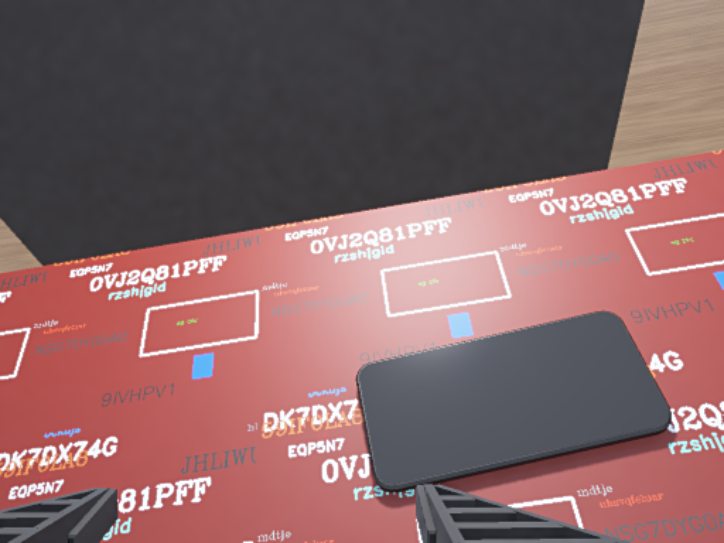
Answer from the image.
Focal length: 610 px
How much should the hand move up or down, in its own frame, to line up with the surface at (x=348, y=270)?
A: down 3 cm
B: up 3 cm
B

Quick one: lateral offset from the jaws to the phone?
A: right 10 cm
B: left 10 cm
A

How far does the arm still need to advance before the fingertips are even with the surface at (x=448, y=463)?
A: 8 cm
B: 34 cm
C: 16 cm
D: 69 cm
C

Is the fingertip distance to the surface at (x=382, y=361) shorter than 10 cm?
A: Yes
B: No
B

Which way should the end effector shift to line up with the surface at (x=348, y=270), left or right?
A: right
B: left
A

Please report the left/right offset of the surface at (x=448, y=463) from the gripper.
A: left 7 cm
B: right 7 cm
B

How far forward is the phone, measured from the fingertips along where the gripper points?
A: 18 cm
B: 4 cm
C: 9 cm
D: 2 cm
A

